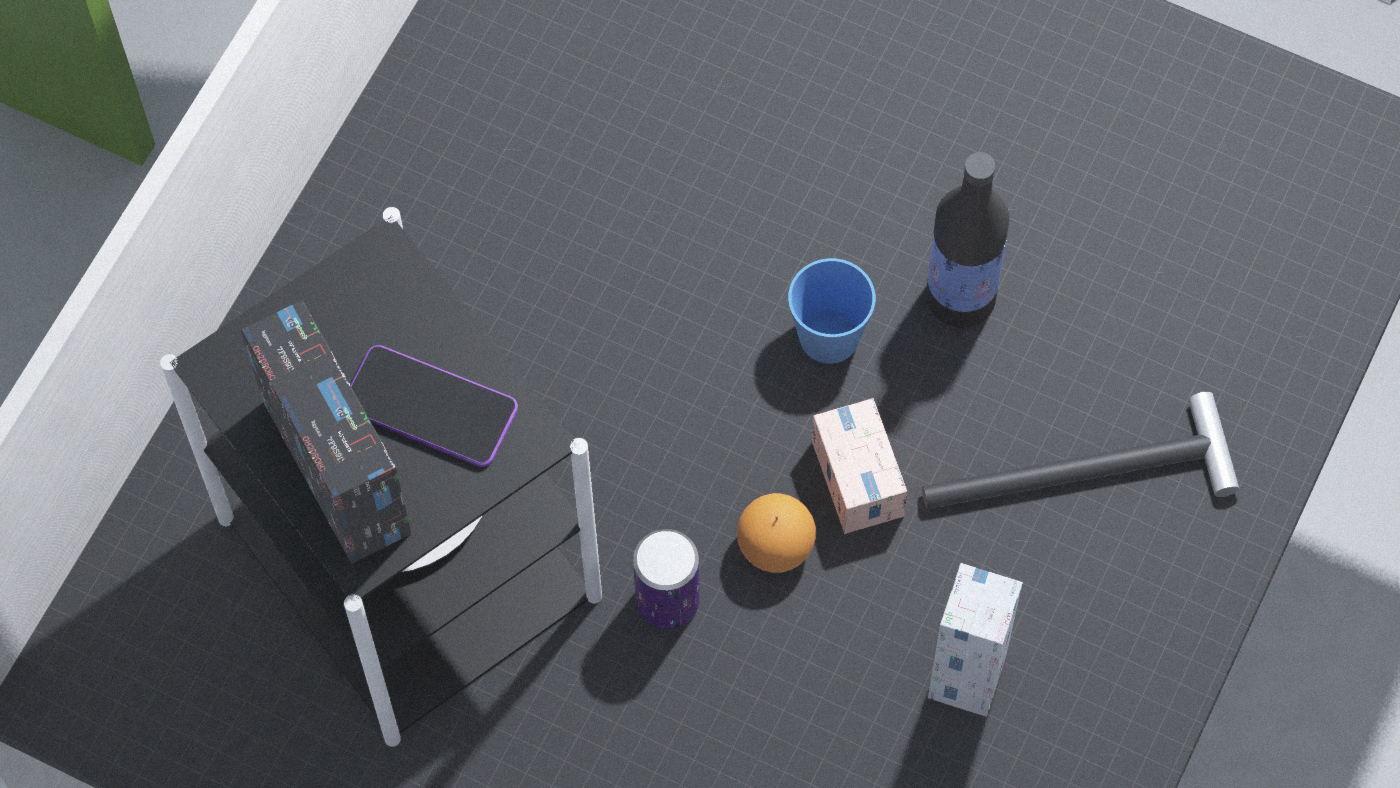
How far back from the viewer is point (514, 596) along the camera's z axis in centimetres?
349.3

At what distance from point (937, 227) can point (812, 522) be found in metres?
0.33

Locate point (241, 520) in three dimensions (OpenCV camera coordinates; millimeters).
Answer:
(-480, 132, 3530)

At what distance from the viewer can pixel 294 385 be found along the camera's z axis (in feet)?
9.80

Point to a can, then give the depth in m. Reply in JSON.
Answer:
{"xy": [666, 578], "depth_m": 3.376}

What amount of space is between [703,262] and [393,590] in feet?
1.91

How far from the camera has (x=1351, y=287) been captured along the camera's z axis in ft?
11.93

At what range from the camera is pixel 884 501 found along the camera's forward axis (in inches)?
136.77

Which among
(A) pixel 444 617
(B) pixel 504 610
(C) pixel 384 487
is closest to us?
(C) pixel 384 487

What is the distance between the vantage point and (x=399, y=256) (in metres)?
3.22

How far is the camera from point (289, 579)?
350.2cm

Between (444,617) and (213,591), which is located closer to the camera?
(444,617)

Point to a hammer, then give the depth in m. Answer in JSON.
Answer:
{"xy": [1105, 464], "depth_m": 3.528}

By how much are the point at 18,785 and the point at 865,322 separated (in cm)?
104.5

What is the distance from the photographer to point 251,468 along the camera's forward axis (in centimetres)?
312.9

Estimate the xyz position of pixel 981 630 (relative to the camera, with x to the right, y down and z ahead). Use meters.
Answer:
(0.271, 0.228, 3.248)

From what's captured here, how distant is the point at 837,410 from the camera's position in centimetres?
350.5

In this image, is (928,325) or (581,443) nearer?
(581,443)

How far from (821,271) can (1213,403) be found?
1.432ft
